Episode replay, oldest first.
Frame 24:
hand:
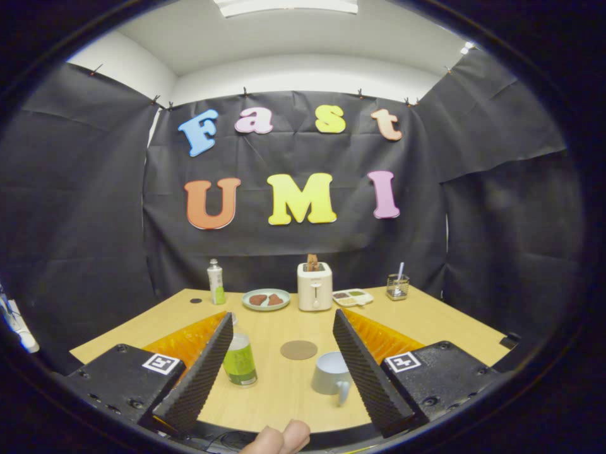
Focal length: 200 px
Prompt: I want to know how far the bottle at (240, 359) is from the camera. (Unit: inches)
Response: 9.9 inches

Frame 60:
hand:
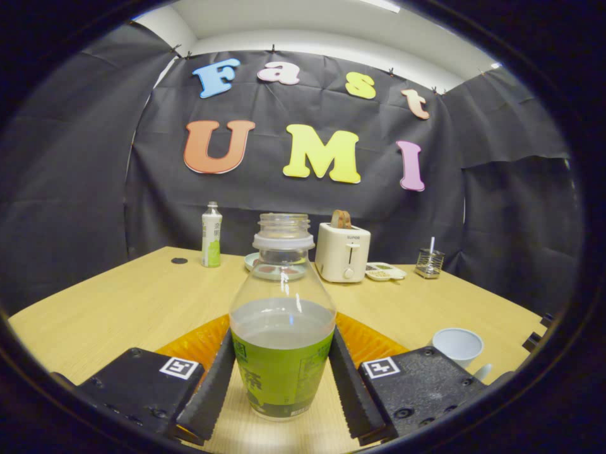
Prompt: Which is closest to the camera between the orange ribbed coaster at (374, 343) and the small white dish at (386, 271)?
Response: The orange ribbed coaster

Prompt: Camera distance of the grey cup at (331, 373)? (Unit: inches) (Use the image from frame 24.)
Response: 9.4 inches

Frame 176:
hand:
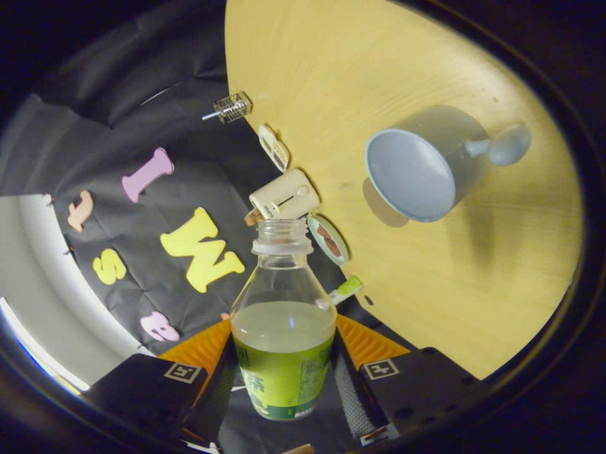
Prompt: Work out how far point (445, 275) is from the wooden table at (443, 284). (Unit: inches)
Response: 1.1 inches

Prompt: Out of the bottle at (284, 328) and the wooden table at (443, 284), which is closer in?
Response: The bottle

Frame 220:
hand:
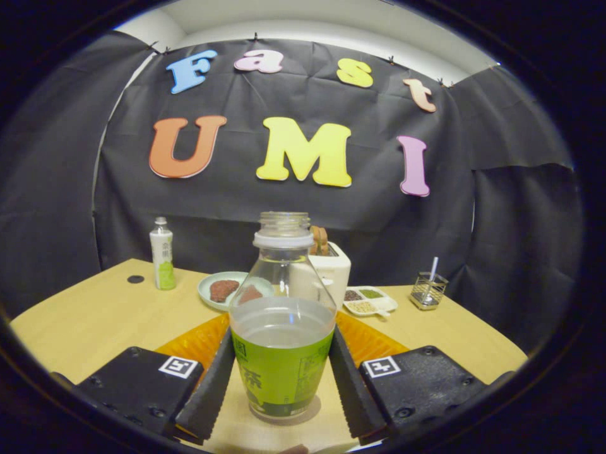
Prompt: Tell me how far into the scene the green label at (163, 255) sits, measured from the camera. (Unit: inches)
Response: 16.3 inches

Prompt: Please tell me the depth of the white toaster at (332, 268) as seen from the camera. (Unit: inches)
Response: 14.5 inches

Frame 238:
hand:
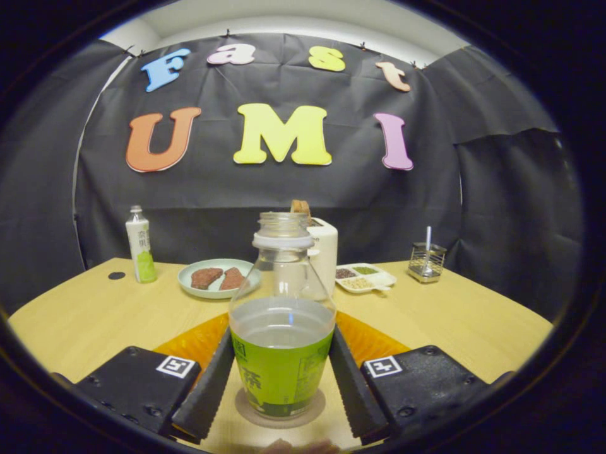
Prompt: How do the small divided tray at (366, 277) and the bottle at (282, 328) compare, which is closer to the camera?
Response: The bottle

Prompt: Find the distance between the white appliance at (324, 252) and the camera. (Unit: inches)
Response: 13.5 inches

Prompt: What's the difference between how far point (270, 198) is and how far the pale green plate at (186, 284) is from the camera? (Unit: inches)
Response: 10.3 inches

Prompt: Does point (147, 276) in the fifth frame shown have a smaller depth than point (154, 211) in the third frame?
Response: Yep

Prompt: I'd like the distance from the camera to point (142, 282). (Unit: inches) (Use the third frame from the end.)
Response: 30.2 inches

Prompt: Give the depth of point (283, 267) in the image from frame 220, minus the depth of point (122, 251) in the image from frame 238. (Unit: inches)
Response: -16.7 inches

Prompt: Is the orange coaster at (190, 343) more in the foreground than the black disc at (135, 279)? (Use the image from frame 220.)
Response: Yep

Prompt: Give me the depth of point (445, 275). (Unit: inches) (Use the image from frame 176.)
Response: 9.5 inches

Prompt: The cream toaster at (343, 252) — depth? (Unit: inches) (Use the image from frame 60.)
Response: 20.6 inches

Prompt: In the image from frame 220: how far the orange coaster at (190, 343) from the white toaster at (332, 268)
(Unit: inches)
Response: 12.2 inches

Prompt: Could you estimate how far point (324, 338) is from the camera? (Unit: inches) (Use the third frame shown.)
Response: 3.7 inches

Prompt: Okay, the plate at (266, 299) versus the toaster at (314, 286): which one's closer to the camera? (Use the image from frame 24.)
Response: The toaster

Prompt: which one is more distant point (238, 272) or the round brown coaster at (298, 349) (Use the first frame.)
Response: Point (238, 272)

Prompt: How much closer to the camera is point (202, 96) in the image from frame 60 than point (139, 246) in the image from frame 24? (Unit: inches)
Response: 5.3 inches

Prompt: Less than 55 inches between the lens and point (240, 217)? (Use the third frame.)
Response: Yep

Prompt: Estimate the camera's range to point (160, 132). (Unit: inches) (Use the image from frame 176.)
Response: 26.0 inches

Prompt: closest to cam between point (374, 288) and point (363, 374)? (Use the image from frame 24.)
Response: Point (363, 374)

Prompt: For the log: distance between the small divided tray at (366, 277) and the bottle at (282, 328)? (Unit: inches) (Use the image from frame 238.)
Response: 16.5 inches

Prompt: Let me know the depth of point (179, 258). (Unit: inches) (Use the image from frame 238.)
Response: 23.1 inches

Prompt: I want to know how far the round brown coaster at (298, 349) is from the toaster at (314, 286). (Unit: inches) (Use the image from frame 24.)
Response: 11.0 inches

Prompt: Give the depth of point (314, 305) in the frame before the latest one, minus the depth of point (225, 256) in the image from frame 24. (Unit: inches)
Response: -34.3 inches

